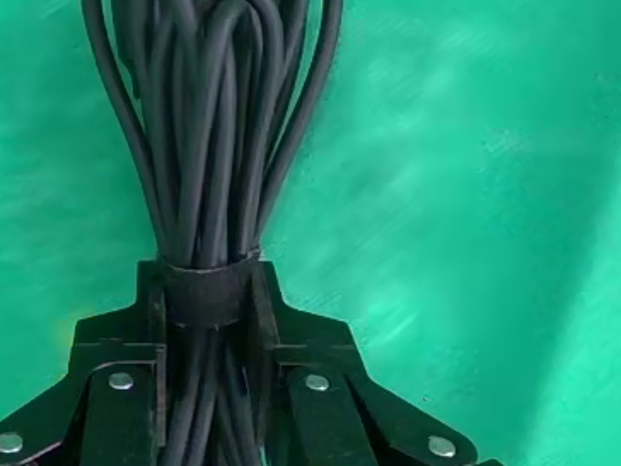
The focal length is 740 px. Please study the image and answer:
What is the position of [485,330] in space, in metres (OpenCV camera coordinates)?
(0.043, 0.025, 0.197)

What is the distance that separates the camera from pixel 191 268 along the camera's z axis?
0.488 feet

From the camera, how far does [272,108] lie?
5.89 inches

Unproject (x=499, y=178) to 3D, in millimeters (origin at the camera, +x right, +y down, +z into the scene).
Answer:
(44, -13, 190)

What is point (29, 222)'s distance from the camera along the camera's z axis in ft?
0.574

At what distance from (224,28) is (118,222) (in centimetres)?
6.1

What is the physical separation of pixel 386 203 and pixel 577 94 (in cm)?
5.0

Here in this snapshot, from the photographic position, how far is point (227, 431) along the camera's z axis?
0.518 feet

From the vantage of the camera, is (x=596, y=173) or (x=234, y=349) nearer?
(x=234, y=349)

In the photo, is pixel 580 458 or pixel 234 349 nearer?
pixel 234 349

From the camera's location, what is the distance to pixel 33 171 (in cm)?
17.3

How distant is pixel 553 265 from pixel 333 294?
54mm

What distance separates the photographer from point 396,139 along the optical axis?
18.5 centimetres

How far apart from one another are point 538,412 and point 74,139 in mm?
137

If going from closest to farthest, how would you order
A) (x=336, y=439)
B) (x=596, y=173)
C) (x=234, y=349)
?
(x=336, y=439) → (x=234, y=349) → (x=596, y=173)

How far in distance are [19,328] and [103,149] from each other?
0.167 ft

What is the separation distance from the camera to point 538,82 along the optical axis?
188mm

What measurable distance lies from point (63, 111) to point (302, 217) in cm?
6.3

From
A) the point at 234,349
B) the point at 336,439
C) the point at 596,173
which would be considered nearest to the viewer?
the point at 336,439

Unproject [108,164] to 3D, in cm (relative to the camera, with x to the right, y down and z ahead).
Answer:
(-4.9, -1.7, 17.5)

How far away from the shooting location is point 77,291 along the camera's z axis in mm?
180

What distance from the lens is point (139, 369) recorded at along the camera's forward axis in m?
0.122

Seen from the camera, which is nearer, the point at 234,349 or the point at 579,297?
the point at 234,349
